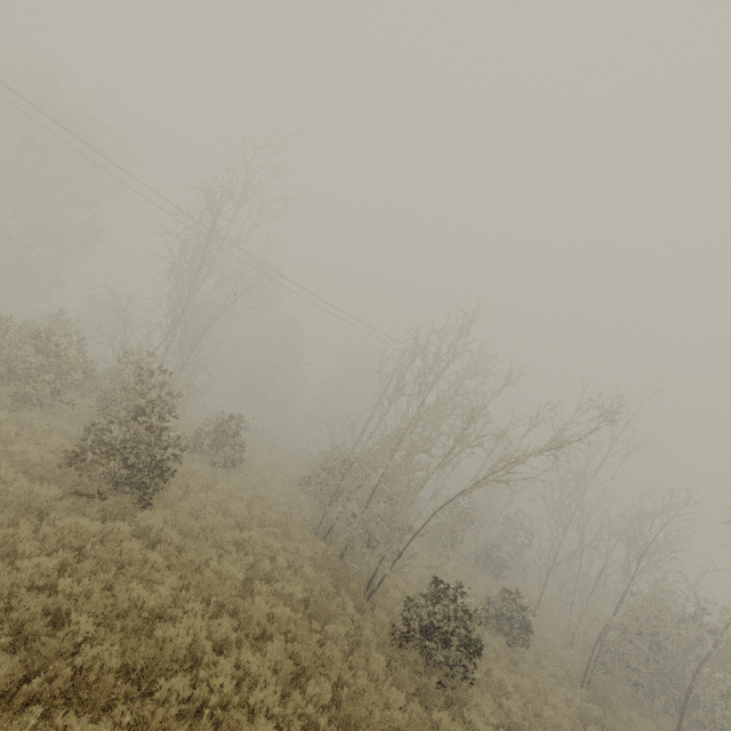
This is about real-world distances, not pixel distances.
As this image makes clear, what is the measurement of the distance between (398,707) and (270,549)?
5.96m

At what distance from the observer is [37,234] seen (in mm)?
32844

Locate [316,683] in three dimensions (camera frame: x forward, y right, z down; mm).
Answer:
(7852, -1043, 6833)

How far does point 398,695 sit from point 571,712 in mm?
7527

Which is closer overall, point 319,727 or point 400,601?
point 319,727

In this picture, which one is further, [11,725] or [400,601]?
[400,601]

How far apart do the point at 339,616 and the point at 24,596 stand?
746cm

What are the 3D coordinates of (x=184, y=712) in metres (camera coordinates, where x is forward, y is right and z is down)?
(5.90, -2.92, 5.59)

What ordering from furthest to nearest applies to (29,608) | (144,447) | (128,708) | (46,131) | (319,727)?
(46,131) > (144,447) > (319,727) > (29,608) > (128,708)

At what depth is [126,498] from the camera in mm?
10133

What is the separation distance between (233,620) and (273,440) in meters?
26.7

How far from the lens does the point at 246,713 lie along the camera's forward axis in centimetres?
614

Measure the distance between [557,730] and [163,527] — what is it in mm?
12917

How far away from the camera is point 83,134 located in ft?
93.7

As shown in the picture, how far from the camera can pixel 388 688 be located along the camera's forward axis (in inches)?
340

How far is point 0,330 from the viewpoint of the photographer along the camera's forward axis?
14875 millimetres

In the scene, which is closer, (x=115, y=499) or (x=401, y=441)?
(x=115, y=499)

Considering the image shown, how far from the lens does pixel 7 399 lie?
490 inches

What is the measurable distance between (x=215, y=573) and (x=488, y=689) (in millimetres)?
8583

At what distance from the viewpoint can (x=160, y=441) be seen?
11.5 meters

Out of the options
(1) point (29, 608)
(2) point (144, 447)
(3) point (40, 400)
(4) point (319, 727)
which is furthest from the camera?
(3) point (40, 400)
